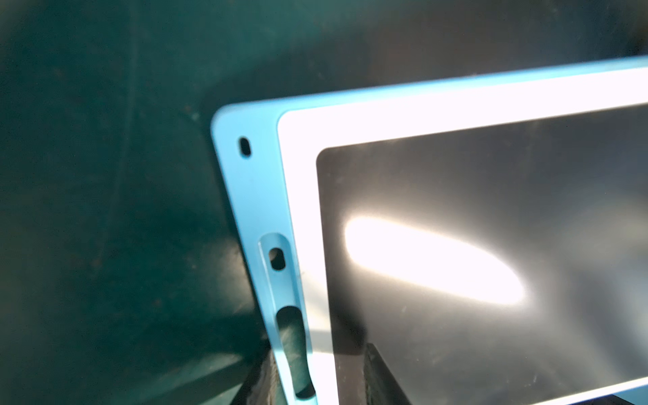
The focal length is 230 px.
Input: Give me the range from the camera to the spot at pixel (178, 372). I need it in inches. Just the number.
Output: 3.0
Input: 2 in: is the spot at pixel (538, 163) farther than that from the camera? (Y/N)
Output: Y
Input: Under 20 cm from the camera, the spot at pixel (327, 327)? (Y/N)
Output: Y
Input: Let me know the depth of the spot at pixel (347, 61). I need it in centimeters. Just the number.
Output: 6.7
